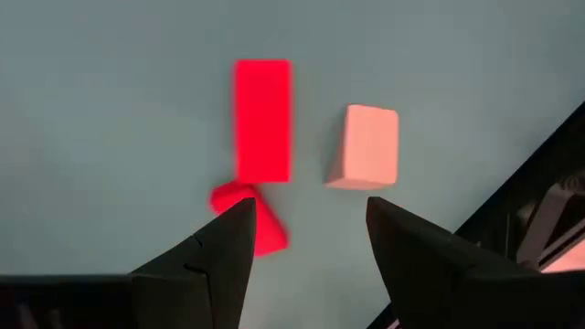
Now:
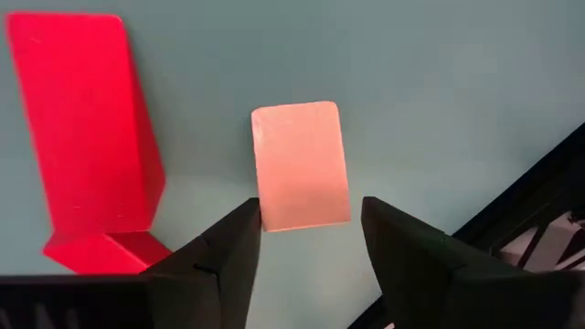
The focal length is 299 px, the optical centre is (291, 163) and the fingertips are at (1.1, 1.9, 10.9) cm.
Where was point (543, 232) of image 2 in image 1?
[541, 200]
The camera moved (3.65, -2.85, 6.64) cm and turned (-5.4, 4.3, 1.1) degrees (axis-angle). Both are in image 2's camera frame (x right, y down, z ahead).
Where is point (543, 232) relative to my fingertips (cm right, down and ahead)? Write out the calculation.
In image 1: (541, 200)
Lens distortion: small
Corrected for the turn = (541, 200) rotated by (5.4, -4.3, -1.1) degrees = (504, 166)
Disparity in y = 166 − 232 = -66 px
Pixels from centre = 166 − 163 = 3 px
Depth = (focal length × move down − pixels from centre × move ahead) / disparity = (299 × (-2.85) − 3 × 6.64) / (-66) = (-852.15 − 19.92) / (-66) = -872.07 / (-66) = 13.2 cm
Right of the camera ≈ 11.3 cm
Down from the camera ≈ 3.1 cm
From the fingertips = (right, down, depth) − fingertips = (11.3, 3.1, 13.2) − (1.1, 1.9, 10.9) = (10.2, 1.2, 2.3) cm
If I closed now, would that point be between the fingertips? no
